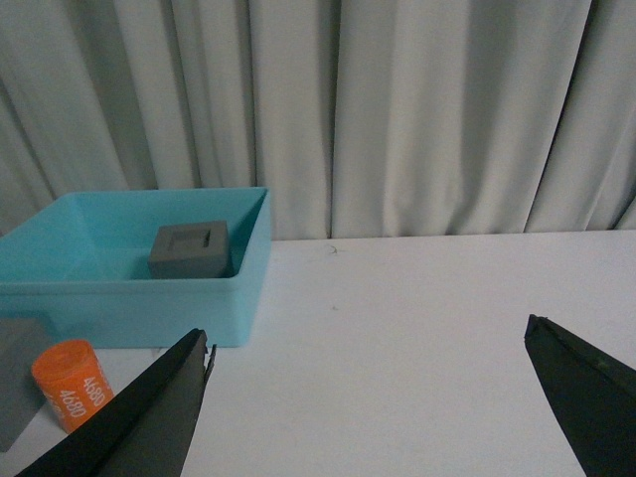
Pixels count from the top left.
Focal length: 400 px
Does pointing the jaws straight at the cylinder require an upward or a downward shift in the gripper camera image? down
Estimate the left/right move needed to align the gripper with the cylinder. 22.2 cm left
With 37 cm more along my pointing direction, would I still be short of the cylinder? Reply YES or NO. NO
